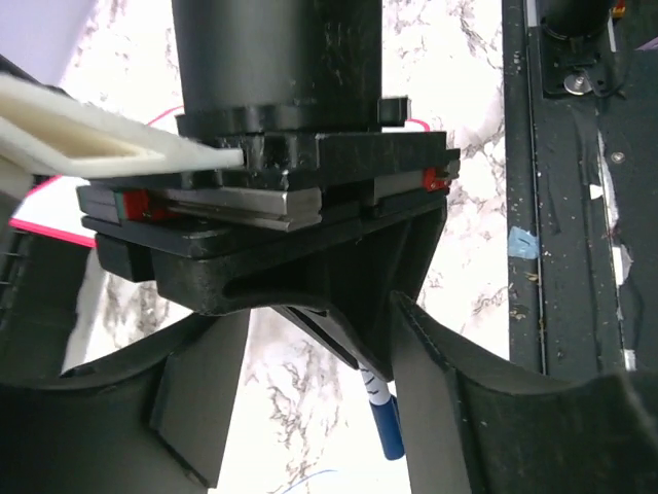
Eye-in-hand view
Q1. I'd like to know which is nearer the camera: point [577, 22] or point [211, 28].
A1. Point [211, 28]

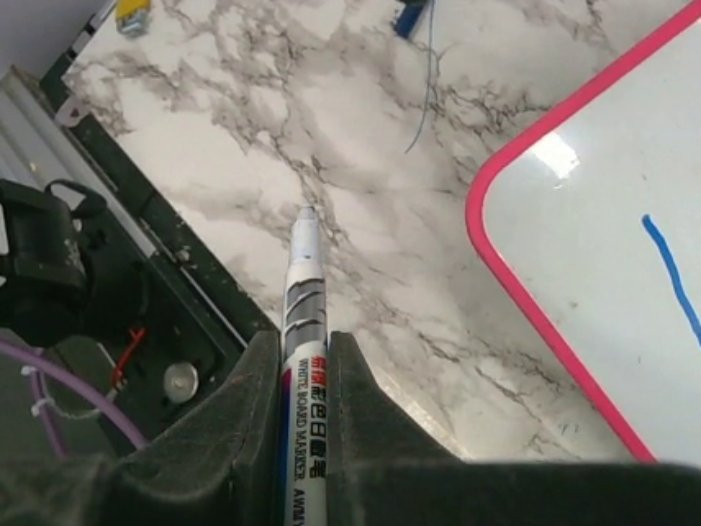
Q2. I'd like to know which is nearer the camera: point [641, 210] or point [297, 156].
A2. Point [641, 210]

